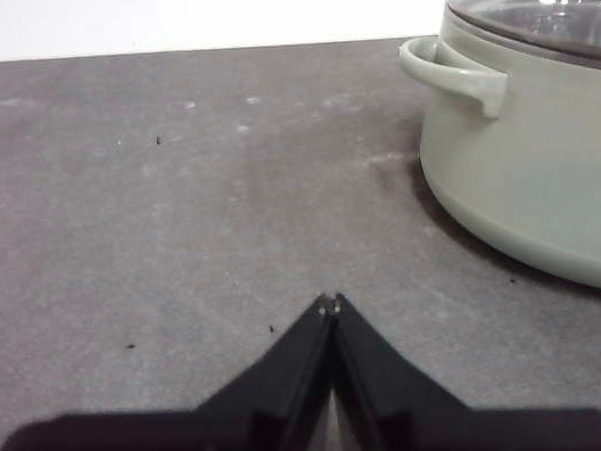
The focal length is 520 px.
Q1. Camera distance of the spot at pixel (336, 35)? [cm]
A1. 74.0

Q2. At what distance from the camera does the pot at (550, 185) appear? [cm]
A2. 25.8

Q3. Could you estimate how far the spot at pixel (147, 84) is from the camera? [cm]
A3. 59.4

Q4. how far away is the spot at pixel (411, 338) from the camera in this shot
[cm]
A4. 27.4

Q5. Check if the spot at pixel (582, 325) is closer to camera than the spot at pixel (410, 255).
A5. Yes

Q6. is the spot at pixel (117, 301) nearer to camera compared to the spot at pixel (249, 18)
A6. Yes

